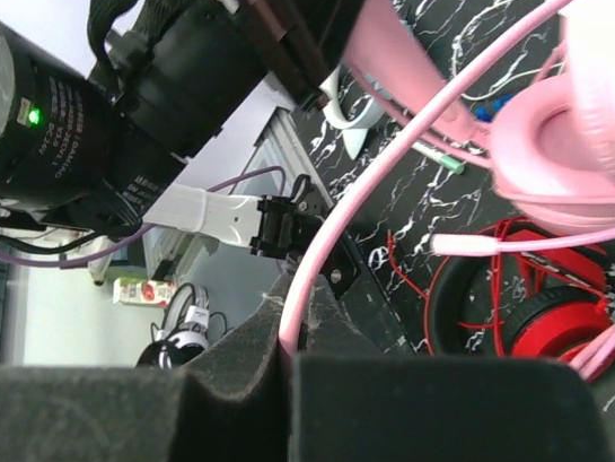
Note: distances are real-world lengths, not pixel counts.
The estimated distance from pixel (138, 130) to pixel (229, 79) is 0.045 m.
Pixel (121, 342) appears at a camera distance of 2.495 m.
Between pixel (387, 221) and pixel (421, 71), the one that comes first in depth is pixel (421, 71).
Pixel (322, 447) has a depth from the camera of 0.031 m.
The depth of pixel (229, 79) is 0.215 m.
